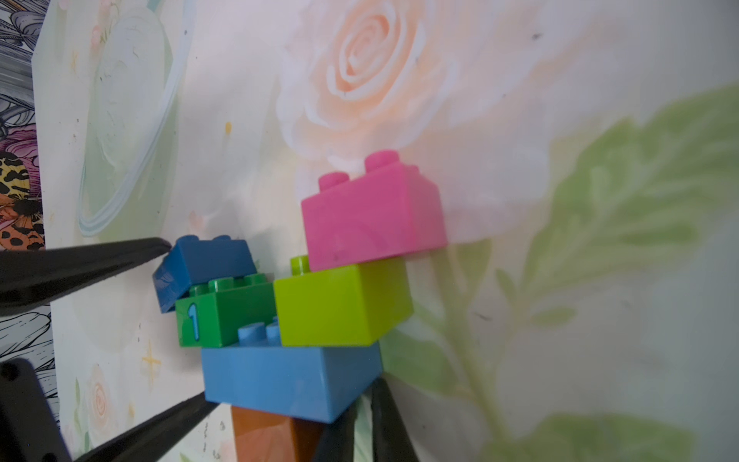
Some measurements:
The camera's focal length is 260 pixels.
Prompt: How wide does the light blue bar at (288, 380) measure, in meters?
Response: 0.02 m

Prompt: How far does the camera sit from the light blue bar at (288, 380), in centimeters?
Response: 8 cm

